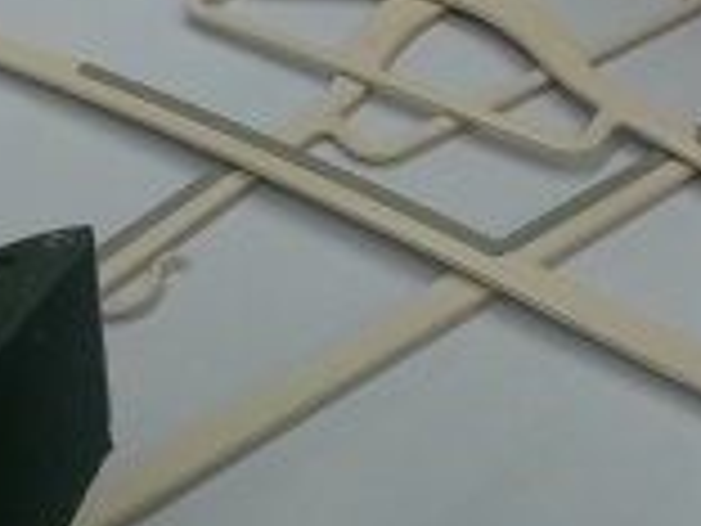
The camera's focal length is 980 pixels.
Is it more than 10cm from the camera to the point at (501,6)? yes
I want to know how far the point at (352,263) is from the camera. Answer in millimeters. Roughly 264mm from the viewpoint.
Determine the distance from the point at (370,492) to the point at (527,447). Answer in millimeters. It comes to 38mm.
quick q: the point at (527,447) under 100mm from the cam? no
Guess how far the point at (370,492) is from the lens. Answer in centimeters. It's 21.7cm away.
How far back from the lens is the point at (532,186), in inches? Estimated at 11.1in.
